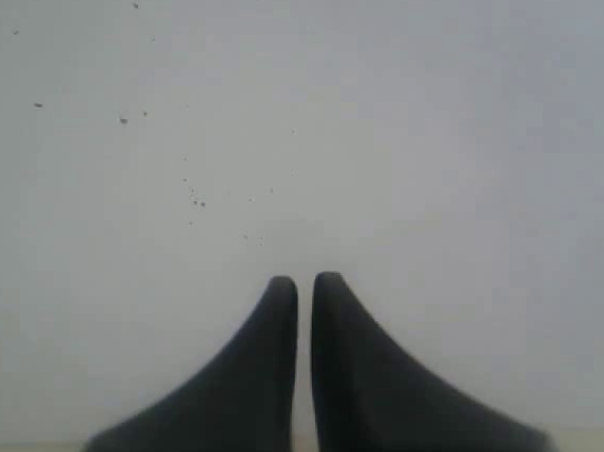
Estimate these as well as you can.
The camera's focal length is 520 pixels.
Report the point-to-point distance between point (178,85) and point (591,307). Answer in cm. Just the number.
66.3
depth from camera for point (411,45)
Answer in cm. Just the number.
63.3
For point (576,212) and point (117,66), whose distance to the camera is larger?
point (576,212)
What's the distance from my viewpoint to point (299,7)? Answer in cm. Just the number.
60.3
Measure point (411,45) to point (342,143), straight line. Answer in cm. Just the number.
14.7
